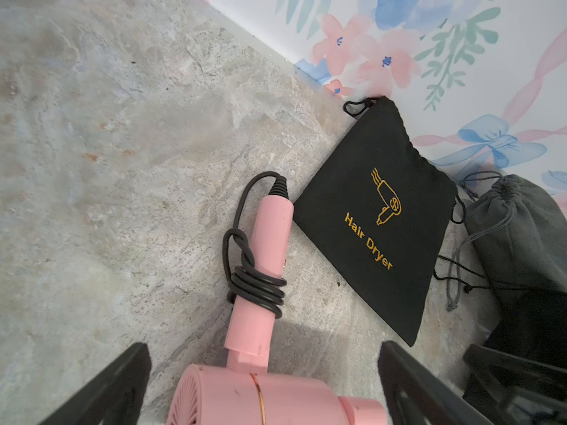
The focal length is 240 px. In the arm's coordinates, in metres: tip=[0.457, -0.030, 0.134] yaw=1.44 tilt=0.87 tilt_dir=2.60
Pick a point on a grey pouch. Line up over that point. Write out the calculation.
Grey pouch: pixel (516, 225)
Spot straight below the gripper: (204, 322)
Gap right in the image ≈ 0.414 m
Gap up in the image ≈ 0.109 m
Image right, in the arm's axes = (cos(yaw), sin(yaw)) = (cos(1.44), sin(1.44)) = (0.130, 0.991)
Image up, in the arm's axes = (-sin(yaw), cos(yaw)) = (-0.991, 0.130)
Move = gap right · image right + gap up · image up = 0.414 · (0.130, 0.991) + 0.109 · (-0.991, 0.130) = (-0.054, 0.424) m
Goal = tip + move = (0.457, -0.030) + (-0.054, 0.424) = (0.403, 0.394) m
Distance to move = √((-0.054)² + 0.424²) = 0.427 m
Lined up to begin with (within 0.02 m)? 0.427 ≥ 0.02, so no
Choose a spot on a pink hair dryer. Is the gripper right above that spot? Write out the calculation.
Pink hair dryer: pixel (235, 394)
Spot straight below the gripper: (204, 322)
Gap right in the image ≈ 0.009 m
Gap up in the image ≈ -0.032 m
Image right, in the arm's axes = (cos(yaw), sin(yaw)) = (cos(1.44), sin(1.44)) = (0.130, 0.991)
Image up, in the arm's axes = (-sin(yaw), cos(yaw)) = (-0.991, 0.130)
Move = gap right · image right + gap up · image up = 0.009 · (0.130, 0.991) + (-0.032) · (-0.991, 0.130) = (0.033, 0.005) m
Goal = tip + move = (0.457, -0.030) + (0.033, 0.005) = (0.490, -0.025) m
Distance to move = √(0.033² + 0.005²) = 0.033 m
Lined up (within 0.02 m)? 0.033 ≥ 0.02, so no
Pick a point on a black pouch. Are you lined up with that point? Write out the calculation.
Black pouch: pixel (372, 208)
Spot straight below the gripper: (204, 322)
Gap right in the image ≈ 0.206 m
Gap up in the image ≈ 0.121 m
Image right, in the arm's axes = (cos(yaw), sin(yaw)) = (cos(1.44), sin(1.44)) = (0.130, 0.991)
Image up, in the arm's axes = (-sin(yaw), cos(yaw)) = (-0.991, 0.130)
Move = gap right · image right + gap up · image up = 0.206 · (0.130, 0.991) + 0.121 · (-0.991, 0.130) = (-0.093, 0.220) m
Goal = tip + move = (0.457, -0.030) + (-0.093, 0.220) = (0.364, 0.190) m
Distance to move = √((-0.093)² + 0.220²) = 0.239 m
Lined up (within 0.02 m)? 0.239 ≥ 0.02, so no
